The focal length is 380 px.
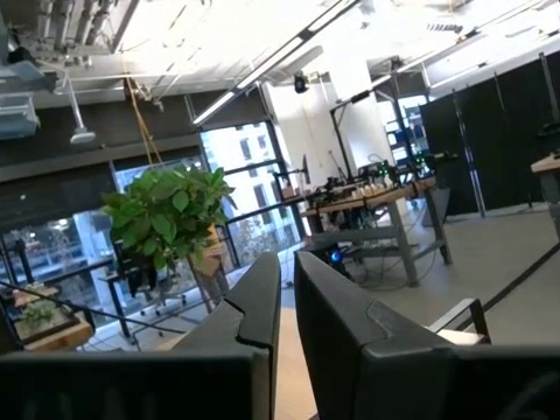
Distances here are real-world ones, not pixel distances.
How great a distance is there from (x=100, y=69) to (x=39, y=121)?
3.395 feet

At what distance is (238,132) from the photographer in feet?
17.247

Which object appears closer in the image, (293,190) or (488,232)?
(488,232)

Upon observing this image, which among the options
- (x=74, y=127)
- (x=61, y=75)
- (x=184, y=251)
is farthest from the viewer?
(x=74, y=127)

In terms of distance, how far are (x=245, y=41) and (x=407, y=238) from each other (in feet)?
9.353

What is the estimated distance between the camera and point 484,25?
4938 mm

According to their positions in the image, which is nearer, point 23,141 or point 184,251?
point 184,251

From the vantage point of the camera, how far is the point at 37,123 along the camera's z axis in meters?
4.244

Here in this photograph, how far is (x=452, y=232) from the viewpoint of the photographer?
487.4cm

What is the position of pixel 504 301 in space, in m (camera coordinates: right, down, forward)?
(1.533, 0.628, 2.682)

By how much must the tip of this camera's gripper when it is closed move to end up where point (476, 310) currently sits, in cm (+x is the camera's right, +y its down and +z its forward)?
(16.8, 7.0, 23.1)

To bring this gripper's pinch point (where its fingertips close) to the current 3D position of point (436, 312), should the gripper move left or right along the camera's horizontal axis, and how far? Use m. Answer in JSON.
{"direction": "right", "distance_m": 1.129}

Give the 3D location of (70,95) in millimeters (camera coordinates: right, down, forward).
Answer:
(-2349, -1288, 4080)

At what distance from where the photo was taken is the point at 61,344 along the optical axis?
1547 millimetres

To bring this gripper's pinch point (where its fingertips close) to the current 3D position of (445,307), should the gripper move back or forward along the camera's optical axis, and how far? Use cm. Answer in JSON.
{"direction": "forward", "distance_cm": 275.8}

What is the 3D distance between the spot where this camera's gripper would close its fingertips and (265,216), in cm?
508.8

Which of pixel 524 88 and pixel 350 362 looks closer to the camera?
pixel 350 362

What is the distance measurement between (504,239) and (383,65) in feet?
9.254

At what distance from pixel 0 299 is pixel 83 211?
169.48 inches

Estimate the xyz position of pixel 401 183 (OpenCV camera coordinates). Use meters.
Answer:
(1.157, -0.252, 3.703)

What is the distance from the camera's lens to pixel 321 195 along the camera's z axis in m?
4.230

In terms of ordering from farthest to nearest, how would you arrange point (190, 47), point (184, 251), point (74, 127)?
point (74, 127)
point (190, 47)
point (184, 251)

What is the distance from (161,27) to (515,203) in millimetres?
4492

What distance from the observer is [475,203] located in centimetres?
498.8

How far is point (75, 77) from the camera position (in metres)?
3.889

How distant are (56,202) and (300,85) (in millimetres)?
3472

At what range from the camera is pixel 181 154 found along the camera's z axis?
16.269 ft
